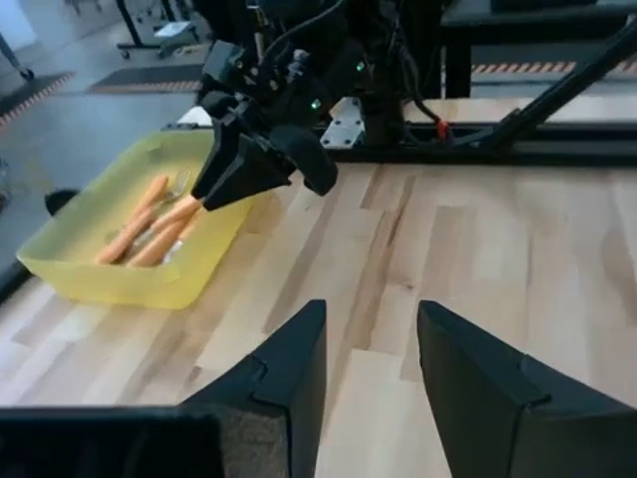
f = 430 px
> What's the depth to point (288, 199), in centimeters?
53.7 centimeters
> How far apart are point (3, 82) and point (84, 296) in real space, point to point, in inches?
202.4 inches
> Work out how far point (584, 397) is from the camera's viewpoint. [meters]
0.058 meters
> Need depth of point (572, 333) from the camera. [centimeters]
32.6 centimeters
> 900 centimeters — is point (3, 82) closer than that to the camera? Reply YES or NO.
YES
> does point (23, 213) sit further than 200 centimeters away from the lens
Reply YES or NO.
YES
